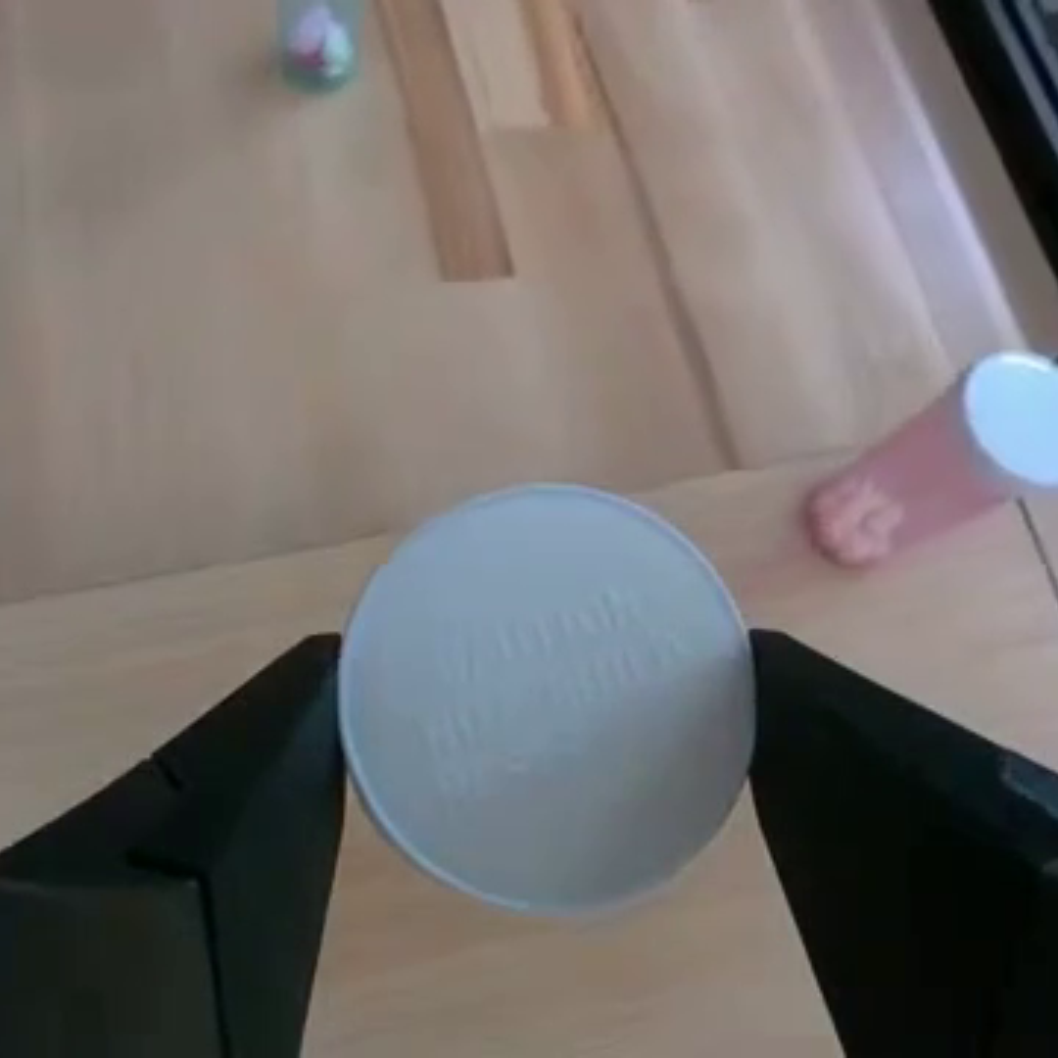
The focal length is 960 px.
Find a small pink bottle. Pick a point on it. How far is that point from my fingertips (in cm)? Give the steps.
Where the fingertips would meet: pixel (567, 685), depth ≈ 10.9 cm
Small pink bottle: pixel (1000, 442), depth ≈ 16.4 cm
Ahead = object depth - fingertip depth = 16.4 - 10.9 = 5.5 cm
Right of the fingertips ≈ 8.0 cm
Down from the fingertips ≈ -3.2 cm
Straight-line distance = √(ahead² + right² + down²) = √(5.5² + 8.0² + (-3.2)²) = 10.2 cm
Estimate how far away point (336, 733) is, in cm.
9.3
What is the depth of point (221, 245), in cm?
27.0
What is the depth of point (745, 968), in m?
0.19
